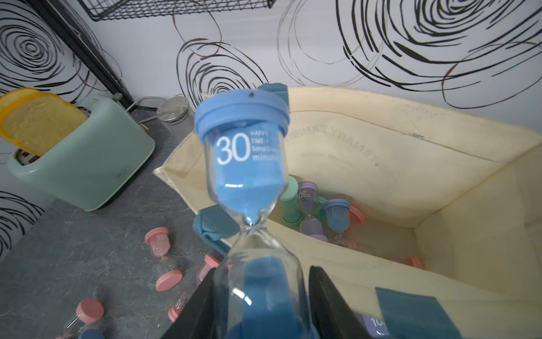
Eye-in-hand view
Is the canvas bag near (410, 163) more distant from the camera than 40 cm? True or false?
False.
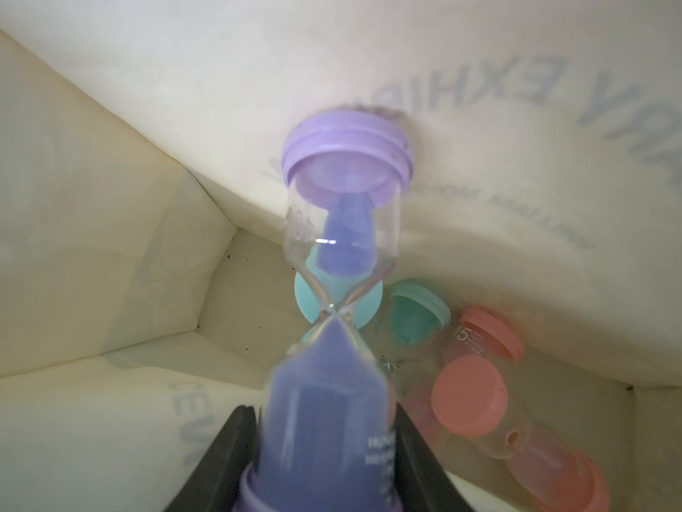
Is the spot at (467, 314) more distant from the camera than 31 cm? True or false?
False.
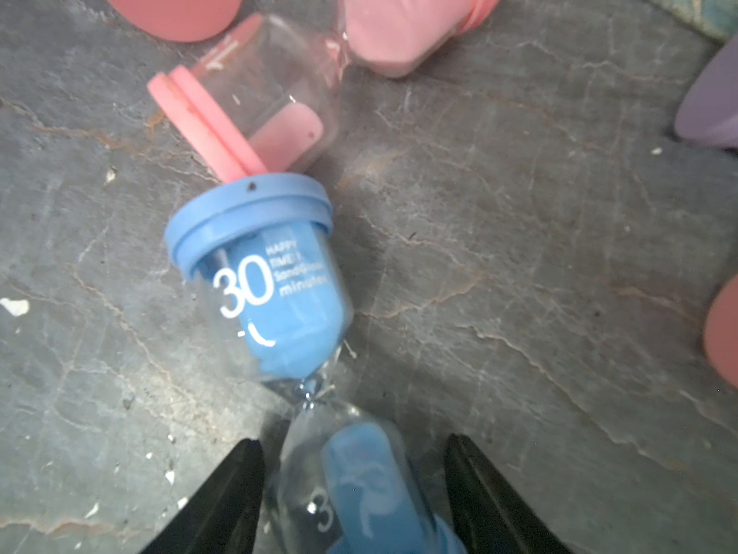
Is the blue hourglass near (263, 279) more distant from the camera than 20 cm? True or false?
False.
